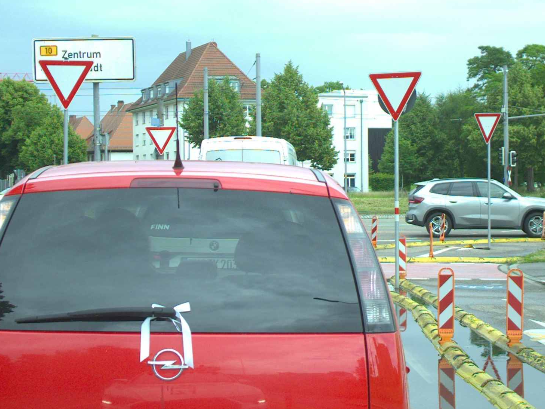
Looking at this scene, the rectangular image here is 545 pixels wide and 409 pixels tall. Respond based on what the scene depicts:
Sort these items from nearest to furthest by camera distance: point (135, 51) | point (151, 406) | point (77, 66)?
point (151, 406) → point (77, 66) → point (135, 51)

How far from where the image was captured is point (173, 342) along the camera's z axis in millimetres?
3981

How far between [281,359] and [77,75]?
1546 cm

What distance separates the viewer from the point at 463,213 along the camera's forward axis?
35423 mm

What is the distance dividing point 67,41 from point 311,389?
19765mm

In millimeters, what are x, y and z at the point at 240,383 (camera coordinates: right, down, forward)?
(-97, 541, 3903)

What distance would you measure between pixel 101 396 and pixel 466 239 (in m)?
31.9

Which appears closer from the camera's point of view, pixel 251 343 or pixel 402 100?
pixel 251 343

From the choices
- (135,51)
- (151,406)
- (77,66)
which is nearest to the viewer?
(151,406)

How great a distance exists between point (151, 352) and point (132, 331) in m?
0.10

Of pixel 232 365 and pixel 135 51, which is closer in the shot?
pixel 232 365

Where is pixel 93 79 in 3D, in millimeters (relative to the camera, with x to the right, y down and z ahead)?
(-2653, -1840, 18989)

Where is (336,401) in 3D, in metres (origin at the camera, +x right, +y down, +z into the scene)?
(0.20, 0.61, 3.96)

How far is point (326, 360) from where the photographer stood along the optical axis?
3978 millimetres

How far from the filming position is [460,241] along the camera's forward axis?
32354 millimetres

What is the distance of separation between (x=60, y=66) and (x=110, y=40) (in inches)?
167

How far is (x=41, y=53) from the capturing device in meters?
22.6

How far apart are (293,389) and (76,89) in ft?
51.0

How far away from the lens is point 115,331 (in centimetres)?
397

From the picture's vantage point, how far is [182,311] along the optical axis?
3.98 metres

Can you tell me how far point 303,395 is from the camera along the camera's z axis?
393 cm

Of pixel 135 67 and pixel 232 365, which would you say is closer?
pixel 232 365

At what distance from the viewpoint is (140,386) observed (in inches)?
153
